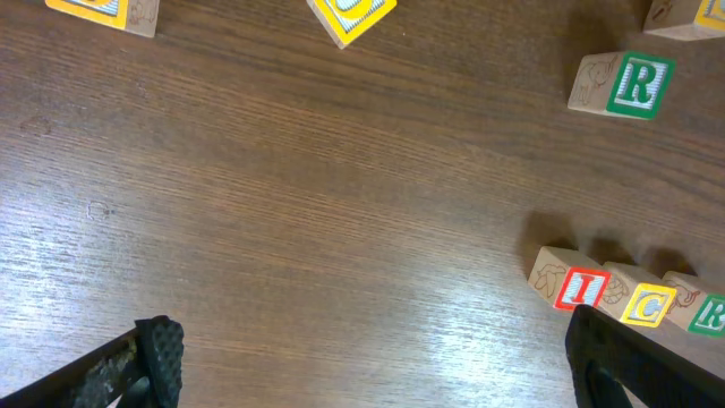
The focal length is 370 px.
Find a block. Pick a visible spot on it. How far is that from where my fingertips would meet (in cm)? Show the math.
Where the fingertips would meet: pixel (359, 335), depth ≈ 9.5 cm
Block: pixel (623, 78), depth ≈ 18.5 cm
Ahead = object depth - fingertip depth = 18.5 - 9.5 = 9.0 cm
Right of the fingertips ≈ 13.3 cm
Down from the fingertips ≈ -9.8 cm
Total distance = √(ahead² + right² + down²) = √(9.0² + 13.3² + (-9.8)²) = 18.8 cm
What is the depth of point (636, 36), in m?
0.21
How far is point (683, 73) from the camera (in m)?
0.22
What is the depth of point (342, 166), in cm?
21.5
